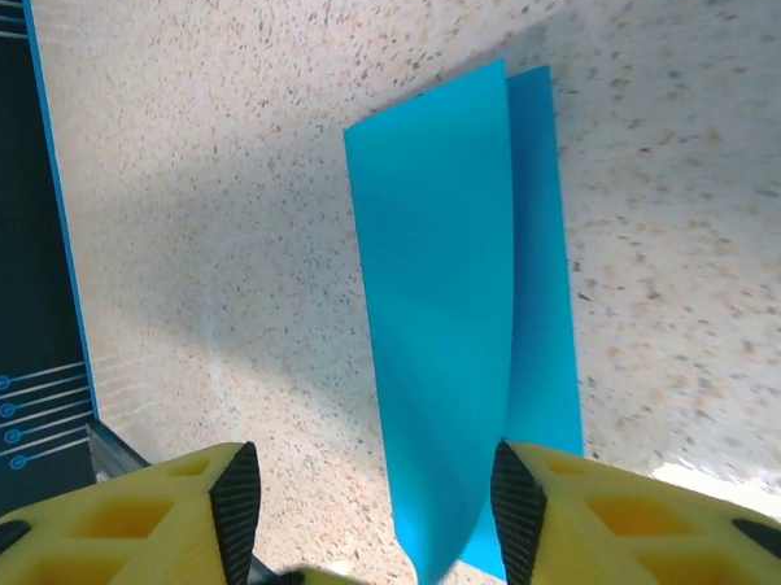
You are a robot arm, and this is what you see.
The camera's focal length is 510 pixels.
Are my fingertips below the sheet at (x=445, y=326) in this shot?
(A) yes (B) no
(A)
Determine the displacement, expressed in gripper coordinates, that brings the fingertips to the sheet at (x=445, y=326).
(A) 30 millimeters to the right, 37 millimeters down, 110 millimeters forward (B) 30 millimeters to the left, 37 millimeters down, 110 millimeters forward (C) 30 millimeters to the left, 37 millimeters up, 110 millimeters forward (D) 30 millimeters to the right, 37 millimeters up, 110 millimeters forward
(A)
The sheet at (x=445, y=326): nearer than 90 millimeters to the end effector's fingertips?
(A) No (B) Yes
(A)
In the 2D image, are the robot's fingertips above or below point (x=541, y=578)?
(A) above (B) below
(A)
